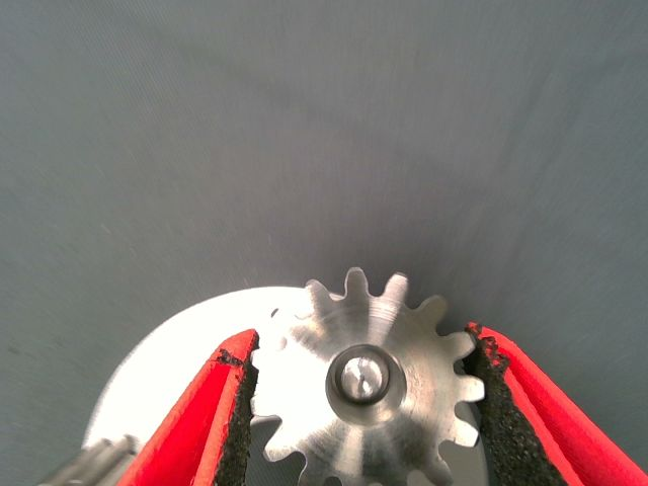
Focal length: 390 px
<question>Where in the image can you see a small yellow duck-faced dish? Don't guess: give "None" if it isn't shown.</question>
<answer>None</answer>
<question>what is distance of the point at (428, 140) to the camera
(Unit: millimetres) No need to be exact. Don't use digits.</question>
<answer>One hundred forty millimetres.</answer>
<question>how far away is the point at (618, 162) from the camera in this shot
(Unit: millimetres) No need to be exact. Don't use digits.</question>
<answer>One hundred forty millimetres.</answer>
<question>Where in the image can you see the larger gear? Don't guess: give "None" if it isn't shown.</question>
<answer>(367, 379)</answer>
